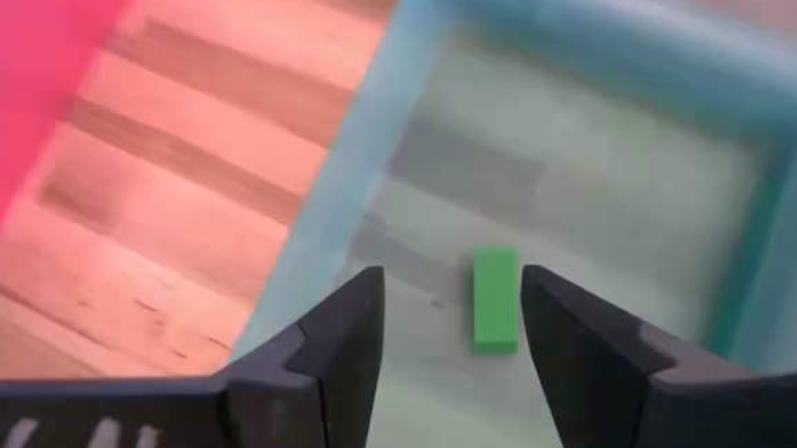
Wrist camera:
(1) From the tips of the fingers, how far forward along the approach axis is the green eraser at column 492, row 298? Round it.
Solution: 9 centimetres
(2) Right or left: which way to slide the gripper toward the green eraser at column 492, row 298?
Solution: Right
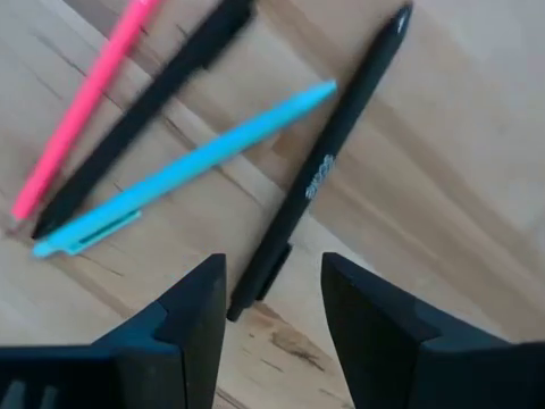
(3) From the tips of the fingers, how far forward along the approach axis is the black pen at column 318, row 174? Round it.
Solution: 5 centimetres
(4) Right or left: which way to slide the gripper toward the black pen at column 318, row 174?
Solution: Right
